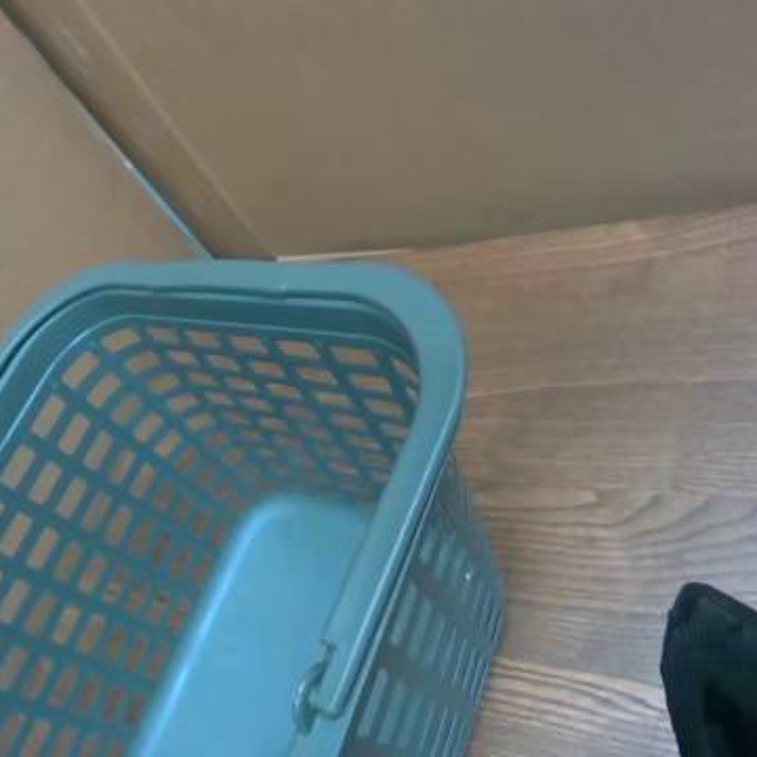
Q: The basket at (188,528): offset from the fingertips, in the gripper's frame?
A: Left: 3.1 inches, down: 10.4 inches, forward: 13.9 inches
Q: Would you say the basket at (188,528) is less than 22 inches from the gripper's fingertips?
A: Yes
